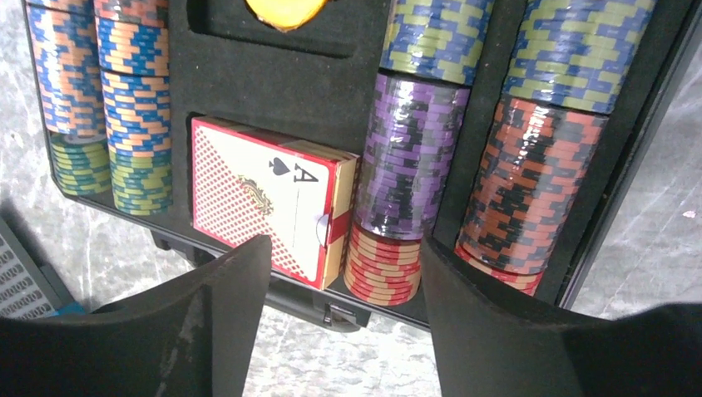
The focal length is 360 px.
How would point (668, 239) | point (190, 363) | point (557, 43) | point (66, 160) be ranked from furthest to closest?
point (66, 160), point (668, 239), point (557, 43), point (190, 363)

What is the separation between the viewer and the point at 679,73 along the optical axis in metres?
0.122

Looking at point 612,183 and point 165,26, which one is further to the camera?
point 165,26

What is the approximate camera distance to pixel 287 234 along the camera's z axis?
0.596 ft

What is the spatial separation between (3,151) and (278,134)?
1.143 feet

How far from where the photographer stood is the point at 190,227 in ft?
0.736

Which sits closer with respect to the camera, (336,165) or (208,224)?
(336,165)

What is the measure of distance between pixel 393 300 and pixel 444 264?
0.243 ft

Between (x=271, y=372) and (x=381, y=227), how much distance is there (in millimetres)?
230

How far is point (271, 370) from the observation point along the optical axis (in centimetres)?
32.0

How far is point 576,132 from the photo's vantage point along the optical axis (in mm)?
125

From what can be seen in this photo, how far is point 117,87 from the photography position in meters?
0.187

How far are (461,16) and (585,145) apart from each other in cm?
6.5

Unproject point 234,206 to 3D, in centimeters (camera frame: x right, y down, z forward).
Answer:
(-6.2, 0.4, 19.3)

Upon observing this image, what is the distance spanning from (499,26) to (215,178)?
0.496ft

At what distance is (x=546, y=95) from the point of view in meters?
0.124

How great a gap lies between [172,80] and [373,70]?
0.369ft

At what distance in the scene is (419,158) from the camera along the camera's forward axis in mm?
145

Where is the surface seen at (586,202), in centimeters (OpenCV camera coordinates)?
(9.6, 0.2, 14.4)

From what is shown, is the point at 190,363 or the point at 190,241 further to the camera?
the point at 190,241

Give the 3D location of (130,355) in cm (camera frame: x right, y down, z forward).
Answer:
(-3.6, 2.5, 5.8)

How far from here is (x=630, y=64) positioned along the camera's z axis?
0.119 metres

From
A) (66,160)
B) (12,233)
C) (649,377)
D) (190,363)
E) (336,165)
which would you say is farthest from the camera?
(12,233)
